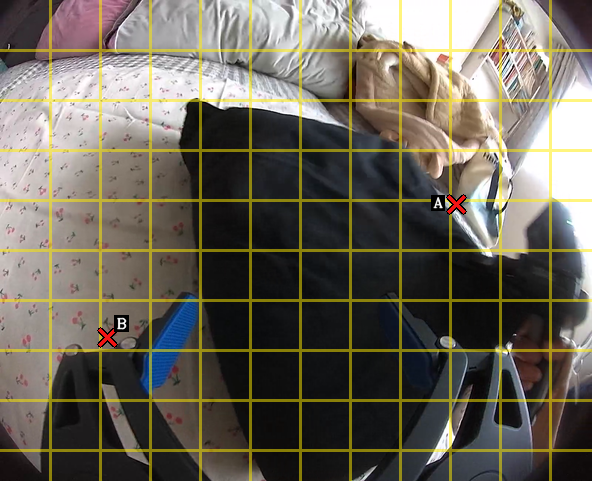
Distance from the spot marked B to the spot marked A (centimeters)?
84.5
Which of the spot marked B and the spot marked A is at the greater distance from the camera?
spot marked A
